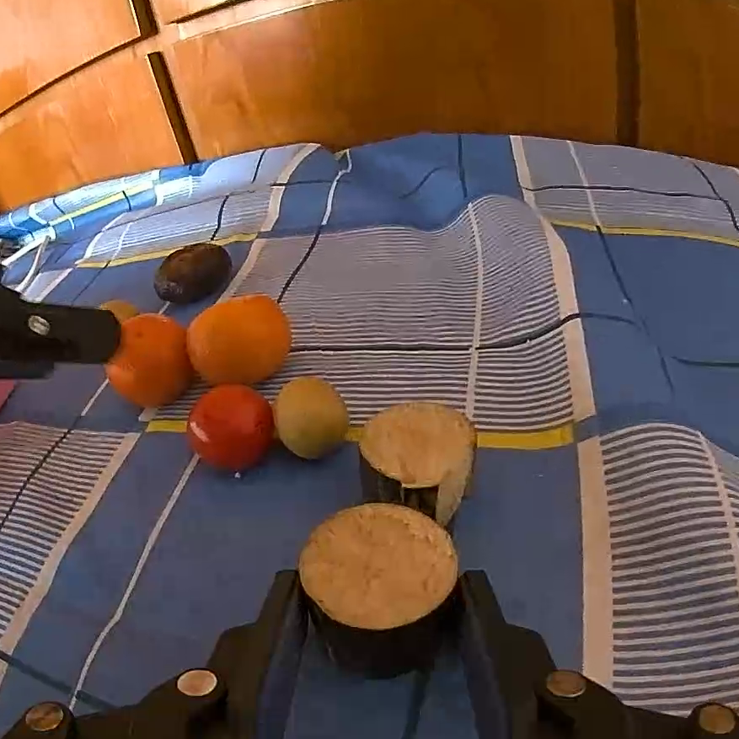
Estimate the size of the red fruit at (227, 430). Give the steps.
Real span ~ 2.8 cm
Endpoints: (207, 462), (255, 391)
Apparent span = sqrt((255 - 207)**2 + (462 - 391)**2) = 86 px
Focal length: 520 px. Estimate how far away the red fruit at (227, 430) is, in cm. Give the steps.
Distance = focal length * real span / apparent span = 520 * 2.8 / 86 = 16.9 cm
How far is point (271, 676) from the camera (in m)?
0.081
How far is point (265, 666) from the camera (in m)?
0.081
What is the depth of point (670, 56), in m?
0.273
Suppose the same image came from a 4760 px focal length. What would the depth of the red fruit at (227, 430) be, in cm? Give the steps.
Distance = focal length * real span / apparent span = 4760 * 2.8 / 86 = 155.0 cm
